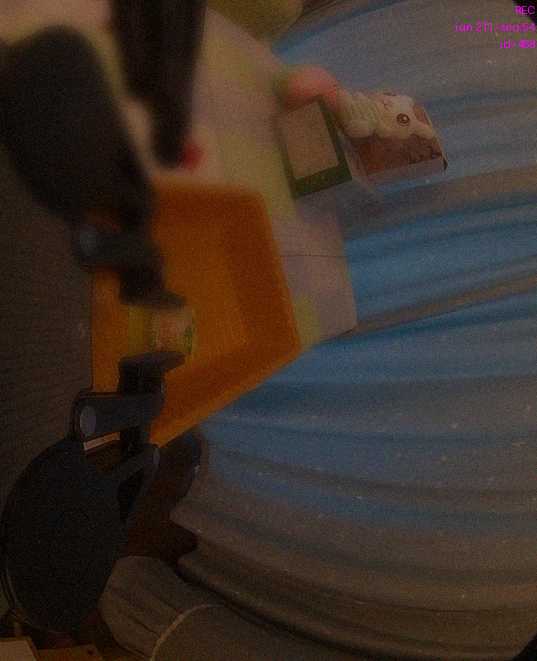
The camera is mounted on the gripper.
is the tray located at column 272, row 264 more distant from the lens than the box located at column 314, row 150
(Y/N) N.
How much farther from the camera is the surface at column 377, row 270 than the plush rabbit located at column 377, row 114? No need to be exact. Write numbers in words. Thirty-five centimetres.
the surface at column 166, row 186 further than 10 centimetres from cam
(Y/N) Y.
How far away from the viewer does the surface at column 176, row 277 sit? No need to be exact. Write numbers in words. Thirty-four centimetres.
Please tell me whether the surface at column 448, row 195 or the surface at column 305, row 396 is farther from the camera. The surface at column 305, row 396.
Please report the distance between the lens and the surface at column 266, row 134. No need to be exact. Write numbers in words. Fifty-two centimetres.
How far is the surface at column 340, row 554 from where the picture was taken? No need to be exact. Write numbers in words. Sixty-nine centimetres.
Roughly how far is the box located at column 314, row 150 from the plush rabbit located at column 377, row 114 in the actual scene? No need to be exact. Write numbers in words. Fifteen centimetres.
